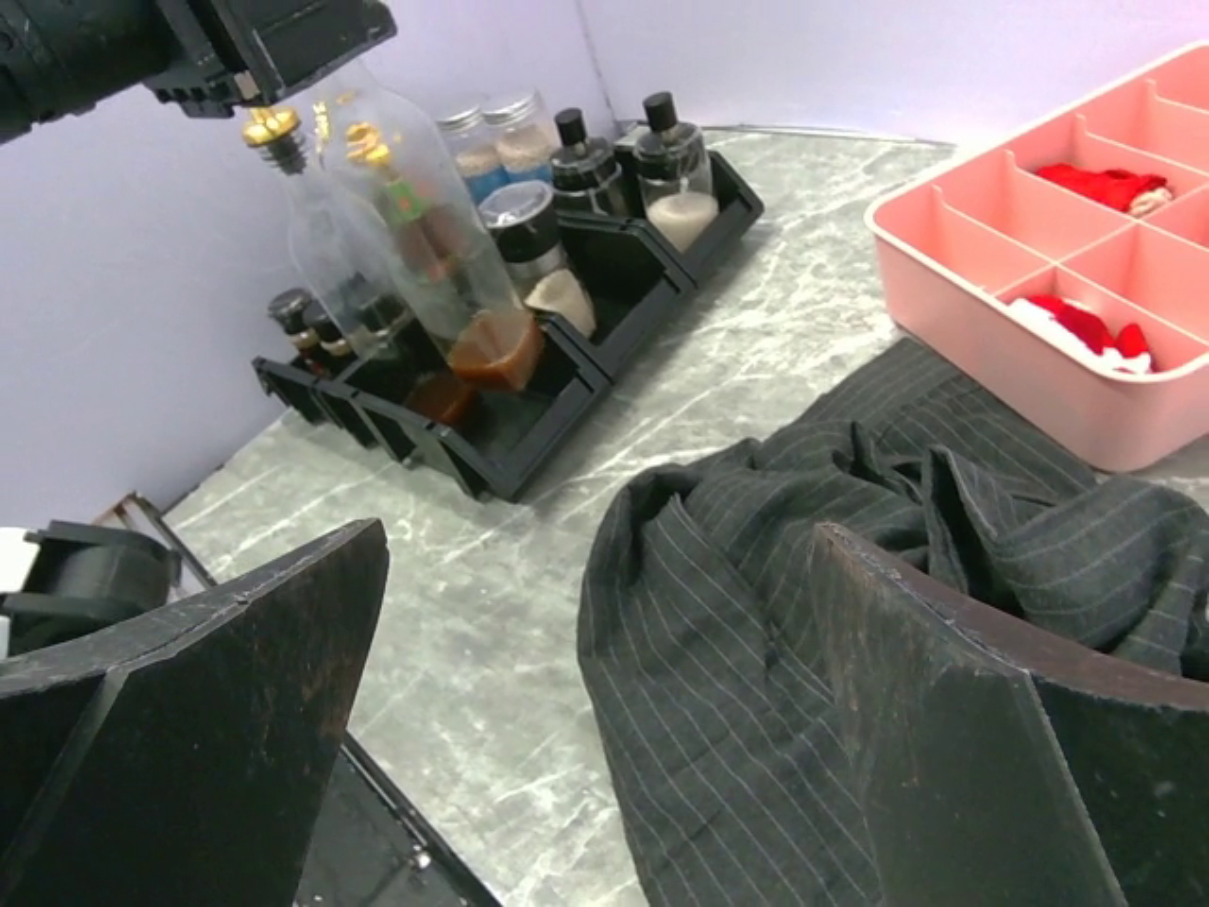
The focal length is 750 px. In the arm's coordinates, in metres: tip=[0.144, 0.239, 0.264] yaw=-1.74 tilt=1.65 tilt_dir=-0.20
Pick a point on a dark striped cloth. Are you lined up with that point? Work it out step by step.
Dark striped cloth: pixel (699, 647)
Spot straight below the gripper: (786, 862)
Gap right in the picture ≈ -0.029 m
Gap up in the picture ≈ 0.103 m
Picture right, in the arm's axes = (cos(yaw), sin(yaw)) = (cos(-1.74), sin(-1.74)) = (-0.168, -0.986)
Picture up, in the arm's axes = (-sin(yaw), cos(yaw)) = (0.986, -0.168)
Move = gap right × picture right + gap up × picture up = -0.029 × (-0.168, -0.986) + 0.103 × (0.986, -0.168) = (0.106, 0.011) m
Target = tip + move = (0.144, 0.239) + (0.106, 0.011) = (0.250, 0.250) m
Distance to move = √(0.106² + 0.011²) = 0.107 m
Lined up (within 0.02 m)? 0.107 ≥ 0.02, so no
